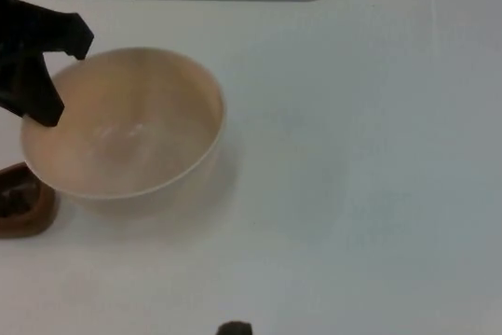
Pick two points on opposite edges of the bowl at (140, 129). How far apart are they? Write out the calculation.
Actual span ≈ 15.4 cm
Edges: (22, 143), (224, 110)
Span in pixels = √((224 − 22)² + (143 − 110)²) = 205 px
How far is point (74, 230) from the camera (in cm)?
49.9
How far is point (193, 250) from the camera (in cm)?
47.7
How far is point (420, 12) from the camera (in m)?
0.685
